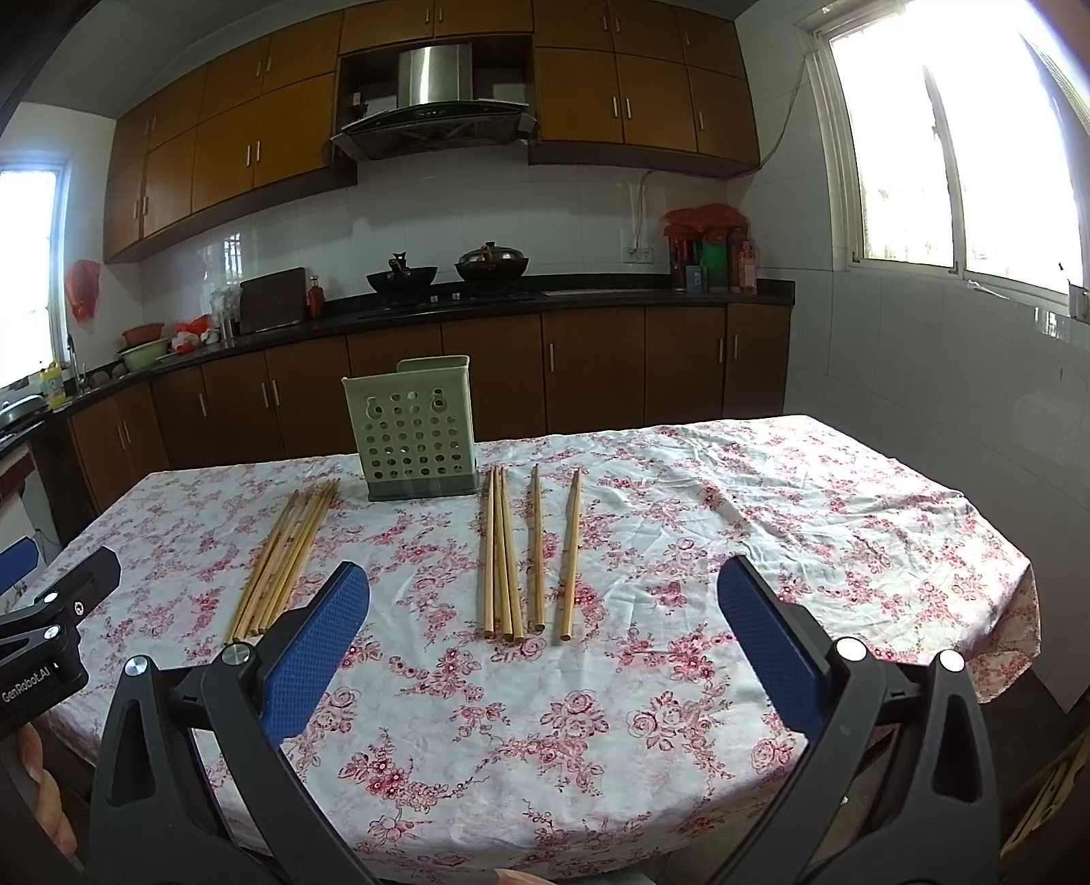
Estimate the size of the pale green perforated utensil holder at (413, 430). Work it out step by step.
Real span ≈ 15.2 cm
Edges: (404, 360), (416, 498)
Span in pixels = √((416 - 404)² + (498 - 360)²) = 139 px
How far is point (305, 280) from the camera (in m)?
1.756
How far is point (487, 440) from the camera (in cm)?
163.9
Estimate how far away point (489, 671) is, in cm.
23.0
